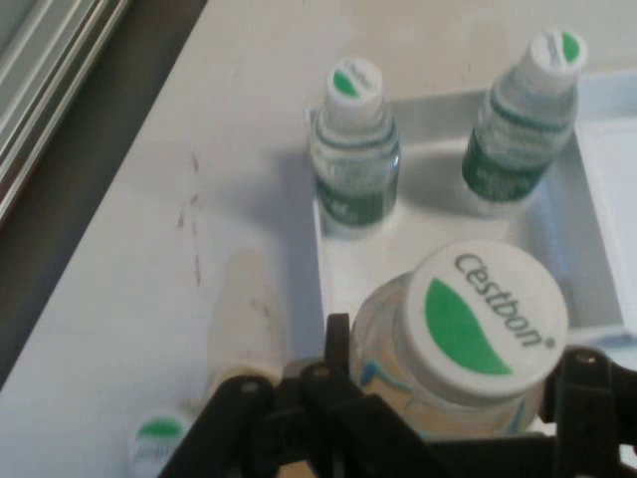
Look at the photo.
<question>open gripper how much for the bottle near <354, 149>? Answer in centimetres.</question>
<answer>5.6 cm</answer>
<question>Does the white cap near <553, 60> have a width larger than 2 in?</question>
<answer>Nope</answer>
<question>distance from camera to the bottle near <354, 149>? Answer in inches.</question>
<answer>14.6 in</answer>
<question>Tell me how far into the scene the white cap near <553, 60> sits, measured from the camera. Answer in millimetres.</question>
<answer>338 mm</answer>
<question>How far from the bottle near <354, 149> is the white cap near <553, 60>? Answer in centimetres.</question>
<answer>12.2 cm</answer>
